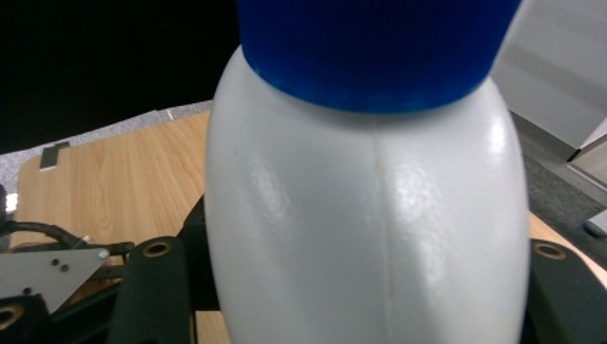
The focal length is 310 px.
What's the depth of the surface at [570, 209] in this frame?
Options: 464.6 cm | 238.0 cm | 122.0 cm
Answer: 122.0 cm
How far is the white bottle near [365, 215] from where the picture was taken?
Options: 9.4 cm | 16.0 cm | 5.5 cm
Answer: 5.5 cm
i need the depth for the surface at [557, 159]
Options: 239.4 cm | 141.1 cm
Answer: 141.1 cm
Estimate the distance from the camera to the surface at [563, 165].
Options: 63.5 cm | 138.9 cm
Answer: 138.9 cm
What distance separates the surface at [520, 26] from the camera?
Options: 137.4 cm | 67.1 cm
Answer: 137.4 cm
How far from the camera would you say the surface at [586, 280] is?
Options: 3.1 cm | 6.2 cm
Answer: 6.2 cm
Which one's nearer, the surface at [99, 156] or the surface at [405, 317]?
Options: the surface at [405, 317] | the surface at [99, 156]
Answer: the surface at [405, 317]
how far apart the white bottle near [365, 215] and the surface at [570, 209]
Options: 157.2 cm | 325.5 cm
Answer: 157.2 cm
